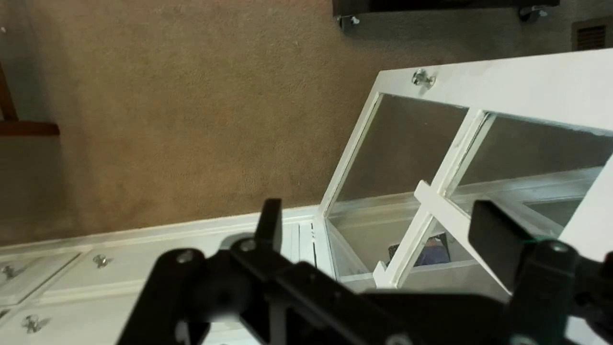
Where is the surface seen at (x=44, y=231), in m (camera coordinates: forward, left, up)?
(1.160, 0.870, -0.190)

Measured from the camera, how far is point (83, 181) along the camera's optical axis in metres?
1.123

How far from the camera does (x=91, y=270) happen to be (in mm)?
936

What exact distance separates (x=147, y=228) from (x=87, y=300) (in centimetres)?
38.8

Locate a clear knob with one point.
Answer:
[423,77]

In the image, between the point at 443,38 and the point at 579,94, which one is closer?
the point at 579,94

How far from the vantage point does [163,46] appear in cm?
103.3

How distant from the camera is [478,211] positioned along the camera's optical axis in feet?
0.502

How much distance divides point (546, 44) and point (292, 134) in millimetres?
827

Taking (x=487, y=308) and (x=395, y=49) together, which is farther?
(x=395, y=49)

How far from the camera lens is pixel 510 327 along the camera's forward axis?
0.240 ft

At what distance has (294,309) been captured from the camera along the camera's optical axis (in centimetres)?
8.8

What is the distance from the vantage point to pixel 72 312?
2.484ft

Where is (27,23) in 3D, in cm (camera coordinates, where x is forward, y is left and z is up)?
(100.0, 79.8, 42.7)

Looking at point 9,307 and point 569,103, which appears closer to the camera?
point 569,103

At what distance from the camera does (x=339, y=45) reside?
105.3 cm

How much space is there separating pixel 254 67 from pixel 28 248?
3.044ft

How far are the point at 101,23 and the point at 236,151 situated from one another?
0.523 m
